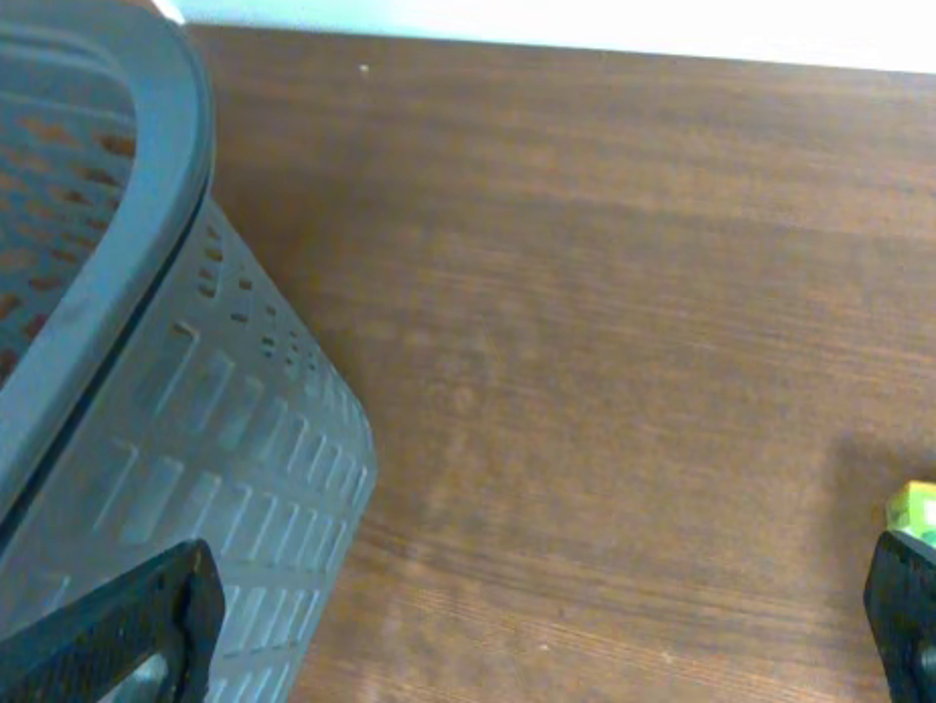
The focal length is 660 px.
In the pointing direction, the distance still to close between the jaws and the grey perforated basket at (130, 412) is 8 cm.
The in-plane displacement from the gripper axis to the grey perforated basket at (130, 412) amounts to 11 cm to the left and 2 cm down.
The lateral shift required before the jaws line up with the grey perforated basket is 11 cm to the left.
